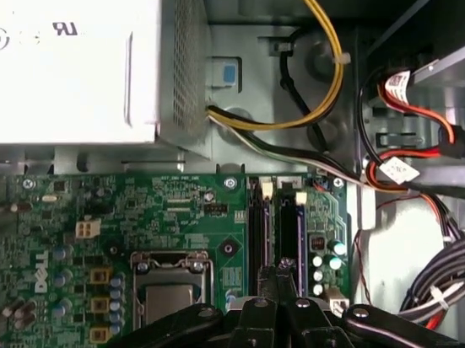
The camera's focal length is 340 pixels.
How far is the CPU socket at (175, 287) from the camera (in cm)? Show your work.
Physical size ≈ 5.2 cm
Edge pixels: (132, 290), (214, 286)
Size in the image = sqrt((214 - 132)^2 + (290 - 286)^2) = 82 px
Depth = focal length * physical size / size in the image = 340 * 5.2 / 82 = 21.6 cm
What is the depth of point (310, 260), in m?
0.214
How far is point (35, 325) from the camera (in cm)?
21.3
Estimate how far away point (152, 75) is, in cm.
8.5
